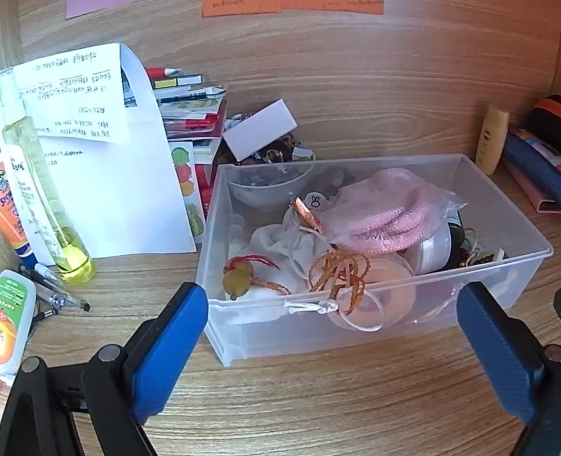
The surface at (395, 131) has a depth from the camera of 40 centimeters.
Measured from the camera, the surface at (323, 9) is 30 centimeters away.
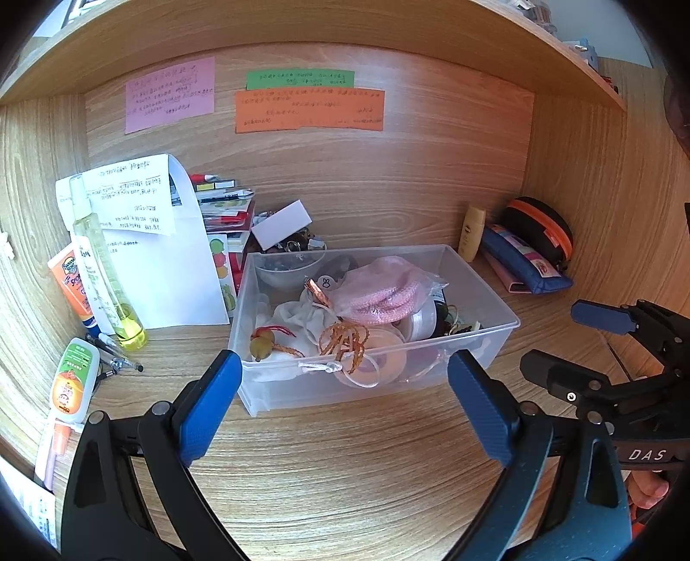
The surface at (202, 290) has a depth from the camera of 27 centimeters.
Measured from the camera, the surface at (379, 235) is 44 centimeters away.
